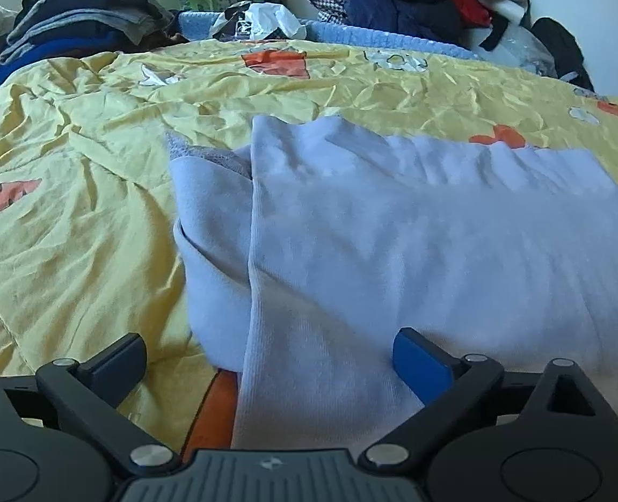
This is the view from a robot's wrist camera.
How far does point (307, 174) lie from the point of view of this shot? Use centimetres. 23.7 cm
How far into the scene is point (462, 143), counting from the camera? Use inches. 12.1 in
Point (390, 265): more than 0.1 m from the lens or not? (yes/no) yes
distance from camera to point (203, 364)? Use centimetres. 14.4 cm
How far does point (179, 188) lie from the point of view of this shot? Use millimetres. 200 mm
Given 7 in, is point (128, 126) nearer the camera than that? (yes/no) no
